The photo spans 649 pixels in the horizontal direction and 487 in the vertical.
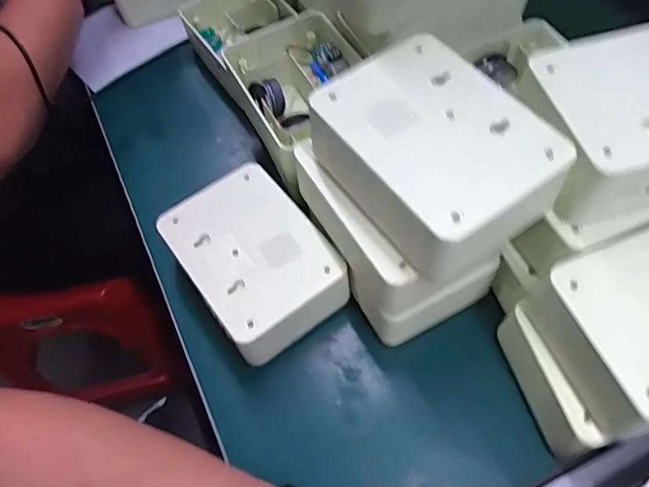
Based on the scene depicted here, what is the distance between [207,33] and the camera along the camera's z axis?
564mm

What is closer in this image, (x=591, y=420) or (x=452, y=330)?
(x=591, y=420)

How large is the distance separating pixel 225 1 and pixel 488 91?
15.86 inches

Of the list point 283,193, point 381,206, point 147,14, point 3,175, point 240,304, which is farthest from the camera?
point 147,14

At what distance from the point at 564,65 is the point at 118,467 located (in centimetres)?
37.1

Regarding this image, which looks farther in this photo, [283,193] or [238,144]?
[238,144]

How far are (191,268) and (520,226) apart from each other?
0.242 meters

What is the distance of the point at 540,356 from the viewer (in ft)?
1.143

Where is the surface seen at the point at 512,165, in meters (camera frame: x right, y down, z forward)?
(0.111, -0.046, 0.296)

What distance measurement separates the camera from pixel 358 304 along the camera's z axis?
0.412 m

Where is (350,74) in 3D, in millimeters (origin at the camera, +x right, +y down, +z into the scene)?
(17, -109, 326)

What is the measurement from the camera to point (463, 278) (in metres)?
0.367

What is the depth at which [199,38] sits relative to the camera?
0.560 metres

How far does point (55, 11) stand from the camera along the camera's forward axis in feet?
1.919

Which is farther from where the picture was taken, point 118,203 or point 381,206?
point 118,203

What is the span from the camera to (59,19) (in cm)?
60.4

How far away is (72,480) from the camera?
0.951ft

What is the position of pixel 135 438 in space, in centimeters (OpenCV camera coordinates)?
(-11.8, 12.1, 31.3)

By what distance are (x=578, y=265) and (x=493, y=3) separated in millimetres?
230

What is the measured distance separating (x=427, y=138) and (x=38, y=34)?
0.576 m

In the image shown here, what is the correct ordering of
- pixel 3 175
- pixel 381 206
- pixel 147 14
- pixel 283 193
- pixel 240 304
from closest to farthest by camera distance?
pixel 381 206
pixel 240 304
pixel 283 193
pixel 3 175
pixel 147 14

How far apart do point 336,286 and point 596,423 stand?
0.196 m

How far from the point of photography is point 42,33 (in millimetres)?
638
